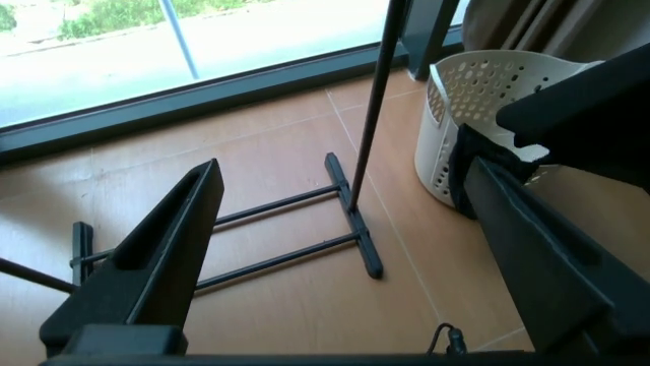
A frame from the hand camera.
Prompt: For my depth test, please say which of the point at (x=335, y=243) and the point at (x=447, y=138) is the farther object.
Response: the point at (x=335, y=243)

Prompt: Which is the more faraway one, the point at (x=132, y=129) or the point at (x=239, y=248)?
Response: the point at (x=132, y=129)

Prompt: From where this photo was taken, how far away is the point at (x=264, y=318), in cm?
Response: 86.0 centimeters

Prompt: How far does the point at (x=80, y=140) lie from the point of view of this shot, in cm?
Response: 105.0 centimeters

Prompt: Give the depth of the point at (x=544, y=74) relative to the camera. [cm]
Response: 93.1 centimeters

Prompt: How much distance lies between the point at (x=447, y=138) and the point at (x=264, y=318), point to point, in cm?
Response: 64.7 centimeters

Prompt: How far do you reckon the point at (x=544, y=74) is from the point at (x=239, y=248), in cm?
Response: 99.5 centimeters

